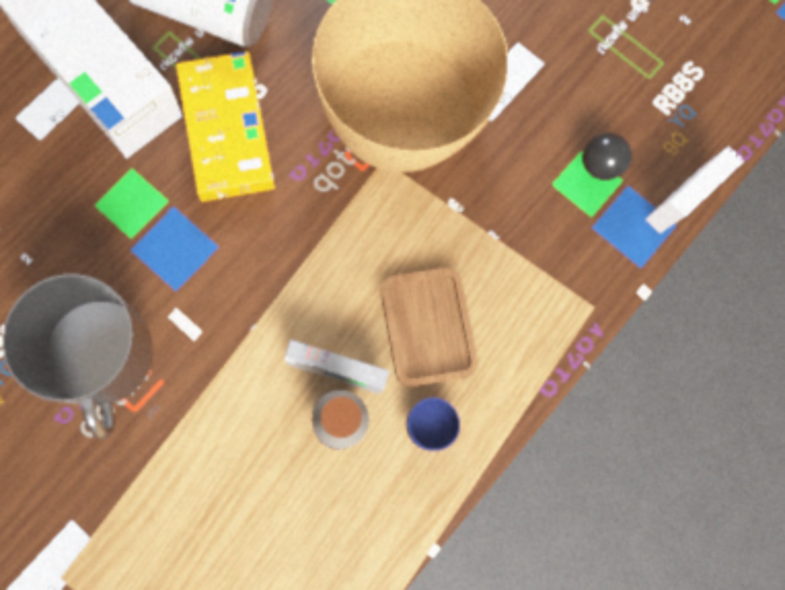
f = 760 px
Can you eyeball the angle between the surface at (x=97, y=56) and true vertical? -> Approx. 90 deg.
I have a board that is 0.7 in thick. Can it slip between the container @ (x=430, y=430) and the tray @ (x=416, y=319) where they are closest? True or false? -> False.
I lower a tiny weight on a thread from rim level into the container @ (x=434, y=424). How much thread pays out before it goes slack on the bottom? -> Approx. 0.8 in.
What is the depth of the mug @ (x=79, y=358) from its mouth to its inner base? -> Approx. 3.2 in.
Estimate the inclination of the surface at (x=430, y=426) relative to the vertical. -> Approx. 90 deg.
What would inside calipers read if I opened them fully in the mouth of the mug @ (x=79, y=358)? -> Approx. 3.7 in.
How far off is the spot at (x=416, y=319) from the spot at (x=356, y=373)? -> Approx. 3.4 in.
